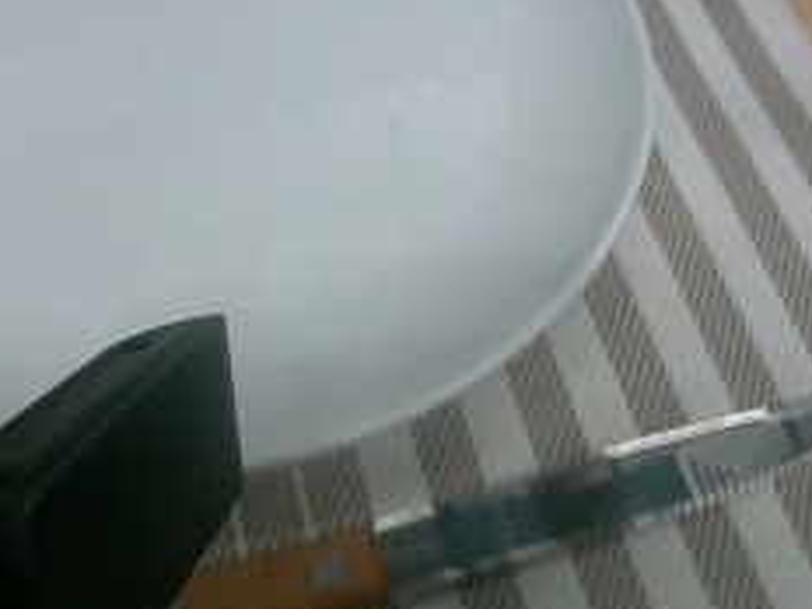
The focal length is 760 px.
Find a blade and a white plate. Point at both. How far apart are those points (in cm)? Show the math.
Blade: at (659, 474), depth ≈ 15.2 cm
White plate: at (145, 117), depth ≈ 17.9 cm
Offset in the image plane ≈ 14.0 cm
Depth offset = 17.9 - 15.2 = 2.7 cm
Straight-line distance = sqrt(offset in the image plane^2 + depth offset^2) = sqrt(14.0^2 + 2.7^2) = 14.3 cm
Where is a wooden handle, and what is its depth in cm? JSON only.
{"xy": [250, 600], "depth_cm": 12.7}
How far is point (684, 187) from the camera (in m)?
0.188
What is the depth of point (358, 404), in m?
0.140
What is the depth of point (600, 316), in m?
0.170
